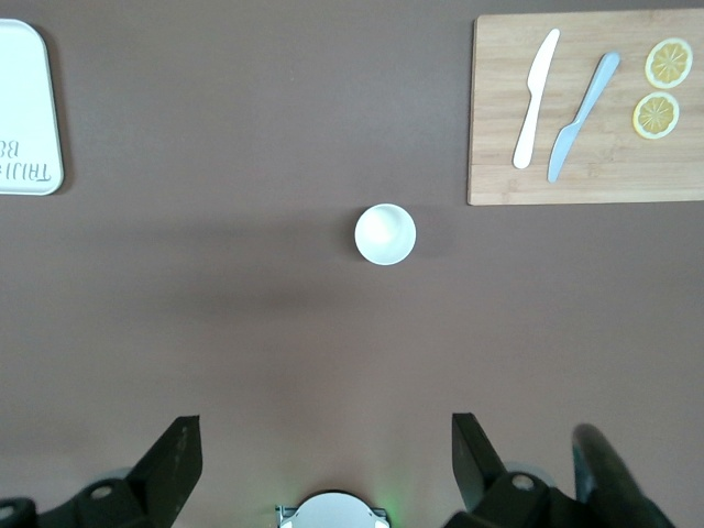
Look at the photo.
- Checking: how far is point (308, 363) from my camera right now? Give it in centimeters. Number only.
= 66.4
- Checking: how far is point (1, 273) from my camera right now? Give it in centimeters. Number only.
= 62.9
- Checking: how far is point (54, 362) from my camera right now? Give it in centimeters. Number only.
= 66.4
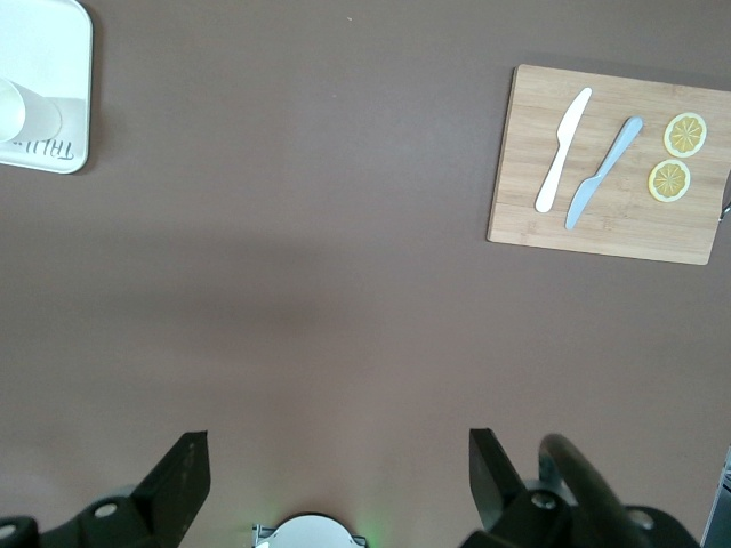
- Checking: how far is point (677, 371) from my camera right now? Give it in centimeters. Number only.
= 69.7
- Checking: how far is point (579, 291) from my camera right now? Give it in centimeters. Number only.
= 66.5
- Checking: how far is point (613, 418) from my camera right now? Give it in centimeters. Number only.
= 71.0
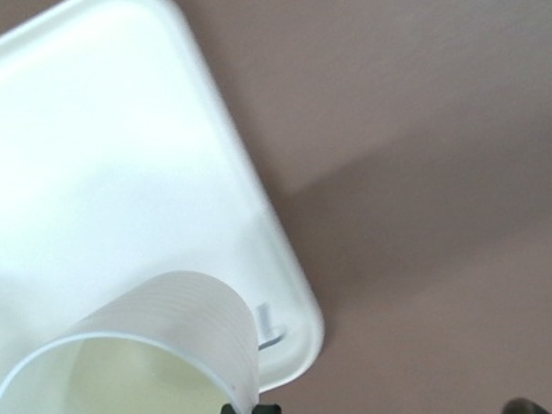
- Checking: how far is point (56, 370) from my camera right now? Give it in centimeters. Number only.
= 17.2
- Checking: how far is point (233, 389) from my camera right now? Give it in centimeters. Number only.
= 14.0
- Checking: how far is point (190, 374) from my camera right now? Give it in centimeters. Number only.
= 22.7
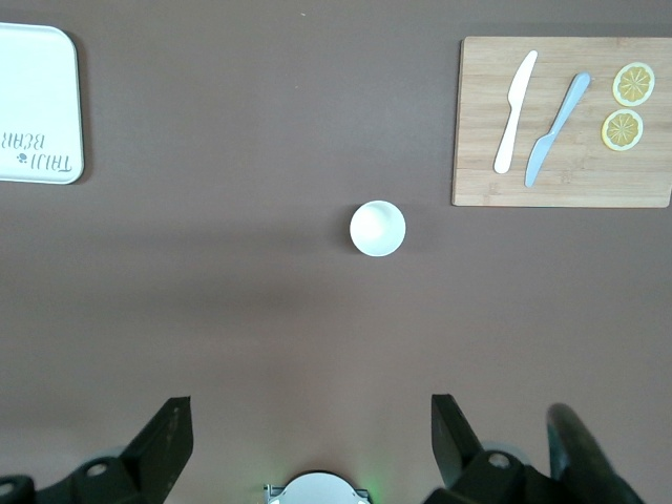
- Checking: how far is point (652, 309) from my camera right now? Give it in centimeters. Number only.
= 66.8
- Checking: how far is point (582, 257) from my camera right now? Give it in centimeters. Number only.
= 65.0
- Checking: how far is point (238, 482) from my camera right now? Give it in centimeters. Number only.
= 73.6
